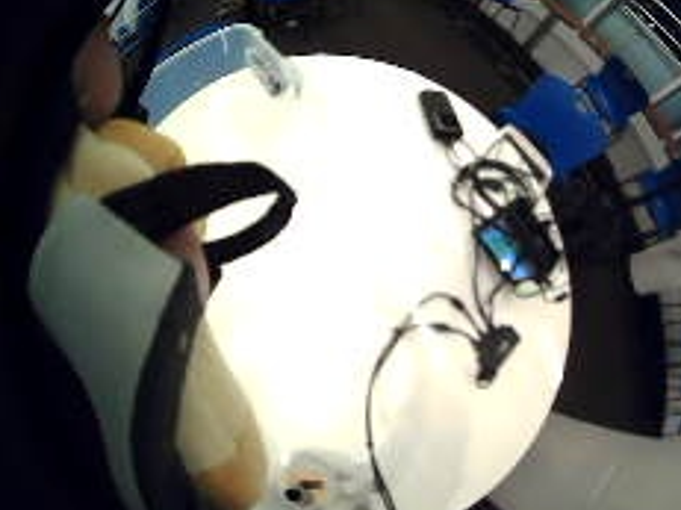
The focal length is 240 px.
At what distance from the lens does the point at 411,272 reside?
1.158ft

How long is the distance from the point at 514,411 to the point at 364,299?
338 mm

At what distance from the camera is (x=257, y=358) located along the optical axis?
310 mm

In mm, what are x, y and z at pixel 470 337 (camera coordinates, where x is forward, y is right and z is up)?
(324, 192, -134)

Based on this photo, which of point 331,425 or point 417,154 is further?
point 417,154

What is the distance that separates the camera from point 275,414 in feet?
0.955

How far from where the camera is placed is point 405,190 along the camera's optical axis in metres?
0.386

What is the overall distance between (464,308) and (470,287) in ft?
0.127

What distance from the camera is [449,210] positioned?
1.250 ft

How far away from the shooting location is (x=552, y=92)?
1.666ft

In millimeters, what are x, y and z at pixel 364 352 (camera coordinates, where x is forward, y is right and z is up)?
(323, 27, -136)

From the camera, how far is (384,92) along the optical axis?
17.42 inches

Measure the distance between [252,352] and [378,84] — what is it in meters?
0.567

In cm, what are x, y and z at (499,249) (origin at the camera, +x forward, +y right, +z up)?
(32.5, 24.9, 0.6)

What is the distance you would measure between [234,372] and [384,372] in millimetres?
213

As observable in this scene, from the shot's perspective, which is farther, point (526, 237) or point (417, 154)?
point (417, 154)

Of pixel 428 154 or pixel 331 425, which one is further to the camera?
pixel 428 154

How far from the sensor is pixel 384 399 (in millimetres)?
307

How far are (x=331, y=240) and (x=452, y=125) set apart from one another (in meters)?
0.329

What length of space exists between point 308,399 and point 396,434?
0.139 meters

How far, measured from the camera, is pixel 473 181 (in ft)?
1.233
